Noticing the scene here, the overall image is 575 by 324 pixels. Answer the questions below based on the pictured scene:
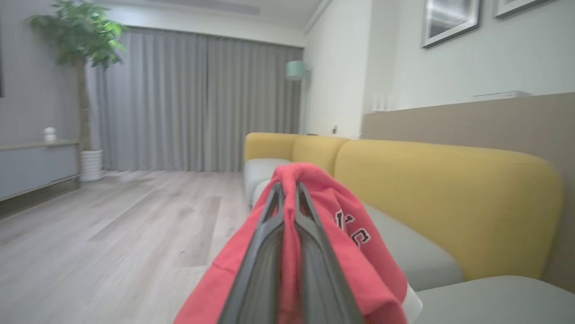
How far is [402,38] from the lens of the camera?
1764 mm

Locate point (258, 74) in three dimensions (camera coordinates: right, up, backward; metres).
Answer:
(-0.452, 1.507, -3.375)

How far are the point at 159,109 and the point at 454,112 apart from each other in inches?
135.39

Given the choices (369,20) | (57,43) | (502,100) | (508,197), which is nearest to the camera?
(508,197)

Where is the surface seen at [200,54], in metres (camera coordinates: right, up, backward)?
(-1.264, 1.709, -3.138)

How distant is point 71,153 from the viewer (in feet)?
6.60

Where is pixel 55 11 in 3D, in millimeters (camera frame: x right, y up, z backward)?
(-2371, 1644, -2044)

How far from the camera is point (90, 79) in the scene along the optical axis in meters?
2.75

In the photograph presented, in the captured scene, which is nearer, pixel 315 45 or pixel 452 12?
pixel 452 12

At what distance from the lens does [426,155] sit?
90.4cm

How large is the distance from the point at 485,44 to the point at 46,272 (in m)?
2.51

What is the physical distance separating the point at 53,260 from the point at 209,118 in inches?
102.44

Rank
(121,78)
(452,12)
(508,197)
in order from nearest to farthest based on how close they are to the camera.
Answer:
(508,197) < (452,12) < (121,78)

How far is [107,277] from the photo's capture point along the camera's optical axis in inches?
37.80

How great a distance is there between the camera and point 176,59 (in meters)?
3.07

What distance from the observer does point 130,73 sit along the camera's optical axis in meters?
2.95

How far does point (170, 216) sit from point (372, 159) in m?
1.49

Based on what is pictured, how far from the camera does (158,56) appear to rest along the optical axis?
3.01m

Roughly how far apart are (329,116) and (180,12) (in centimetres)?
253.4

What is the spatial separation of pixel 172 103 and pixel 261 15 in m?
1.79

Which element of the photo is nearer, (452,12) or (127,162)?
(452,12)

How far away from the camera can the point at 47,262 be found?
1016mm

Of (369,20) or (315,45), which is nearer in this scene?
(369,20)
